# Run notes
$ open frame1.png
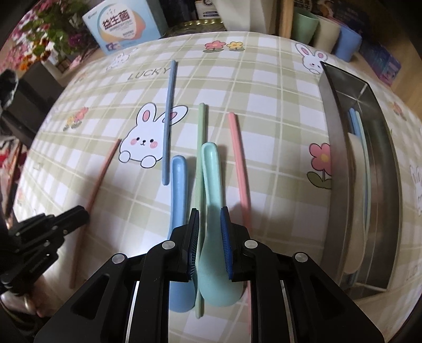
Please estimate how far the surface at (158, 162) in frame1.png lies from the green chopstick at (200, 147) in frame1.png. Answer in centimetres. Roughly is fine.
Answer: 5
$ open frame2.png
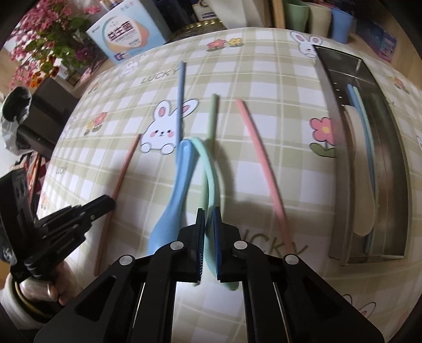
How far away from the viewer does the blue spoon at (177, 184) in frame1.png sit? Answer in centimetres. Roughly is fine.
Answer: 15
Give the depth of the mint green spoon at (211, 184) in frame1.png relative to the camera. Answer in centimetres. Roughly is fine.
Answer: 15
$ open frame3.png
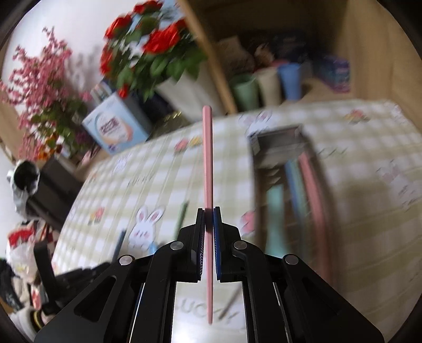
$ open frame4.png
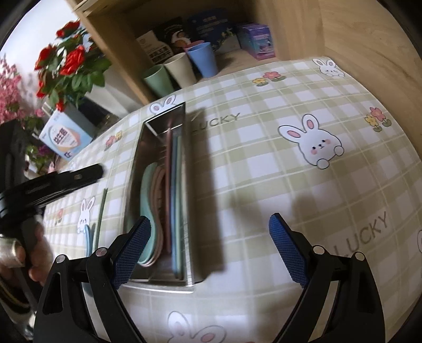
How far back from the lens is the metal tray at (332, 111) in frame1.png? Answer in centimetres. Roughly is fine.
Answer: 13
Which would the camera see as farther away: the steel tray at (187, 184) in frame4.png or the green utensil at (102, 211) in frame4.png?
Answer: green utensil
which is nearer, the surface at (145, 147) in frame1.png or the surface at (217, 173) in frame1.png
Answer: surface at (217, 173) in frame1.png
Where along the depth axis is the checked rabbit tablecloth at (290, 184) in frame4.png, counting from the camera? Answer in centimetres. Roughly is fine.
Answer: 18
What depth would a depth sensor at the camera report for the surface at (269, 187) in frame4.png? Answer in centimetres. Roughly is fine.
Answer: 18
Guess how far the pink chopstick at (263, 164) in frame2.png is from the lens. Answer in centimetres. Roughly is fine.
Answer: 16
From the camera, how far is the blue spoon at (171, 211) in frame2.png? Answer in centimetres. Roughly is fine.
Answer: 16
